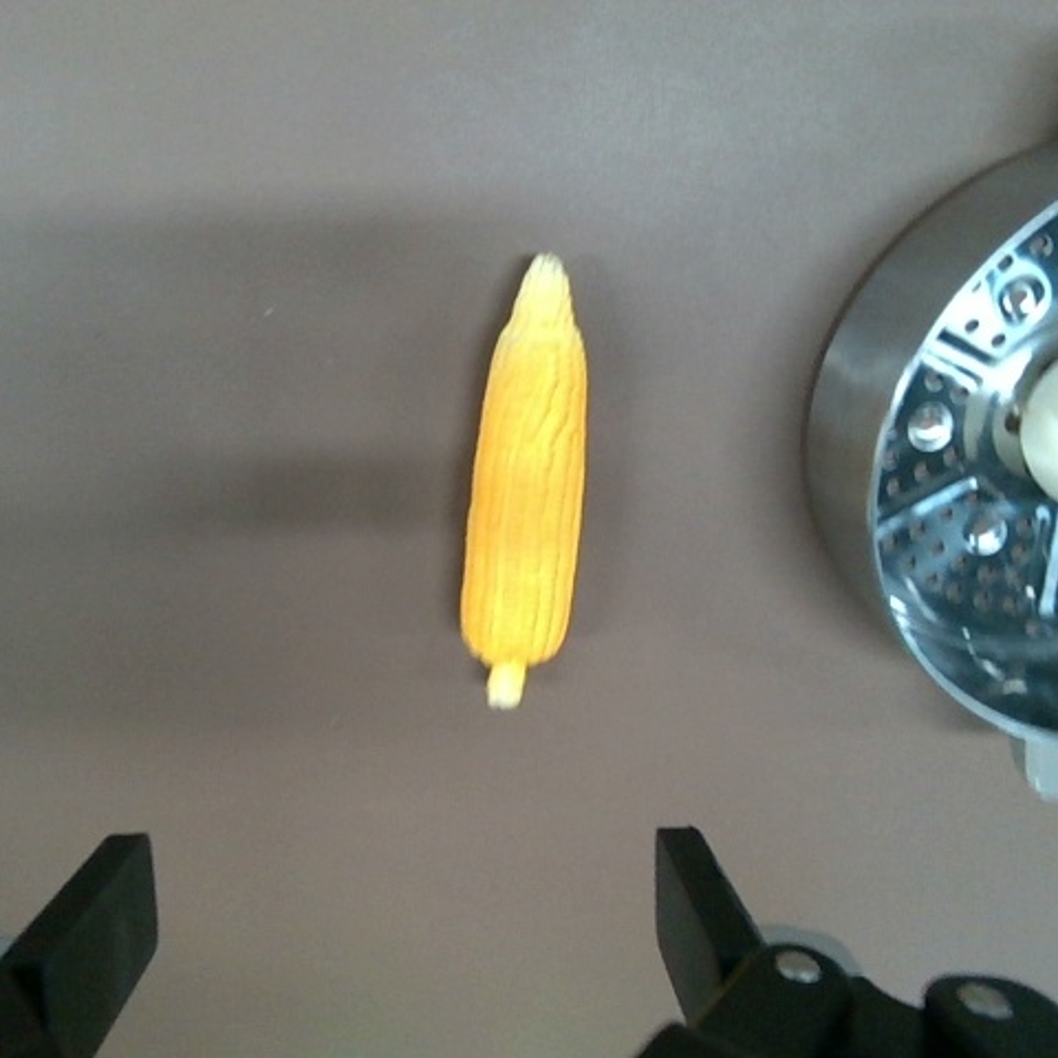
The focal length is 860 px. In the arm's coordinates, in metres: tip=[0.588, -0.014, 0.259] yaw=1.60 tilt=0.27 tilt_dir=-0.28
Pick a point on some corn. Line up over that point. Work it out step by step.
Corn: at (530, 463)
Going straight down, the gripper lands at: (475, 485)
Gap right in the picture ≈ 0.023 m
Gap up in the picture ≈ 0.012 m
Picture right, in the arm's axes = (cos(yaw), sin(yaw)) = (cos(1.60), sin(1.60)) = (-0.029, 1.000)
Picture up, in the arm's axes = (-sin(yaw), cos(yaw)) = (-1.000, -0.029)
Move = gap right × picture right + gap up × picture up = 0.023 × (-0.029, 1.000) + 0.012 × (-1.000, -0.029) = (-0.013, 0.023) m
New position = tip + move = (0.588, -0.014) + (-0.013, 0.023) = (0.575, 0.009) m
Length of the move = √((-0.013)² + 0.023²) = 0.026 m
Lined up before moving (within 0.02 m)? 0.026 ≥ 0.02, so no
